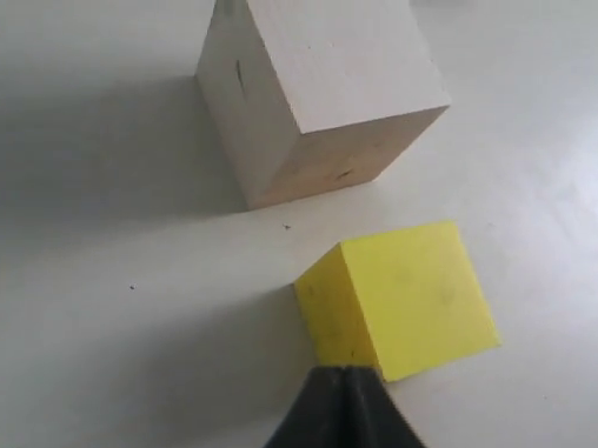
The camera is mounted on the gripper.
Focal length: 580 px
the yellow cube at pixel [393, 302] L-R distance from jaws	1.9 centimetres right
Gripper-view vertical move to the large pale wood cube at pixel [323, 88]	up
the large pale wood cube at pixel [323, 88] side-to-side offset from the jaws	1.0 centimetres left
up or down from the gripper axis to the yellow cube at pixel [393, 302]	down
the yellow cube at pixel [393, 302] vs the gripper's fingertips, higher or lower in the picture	higher
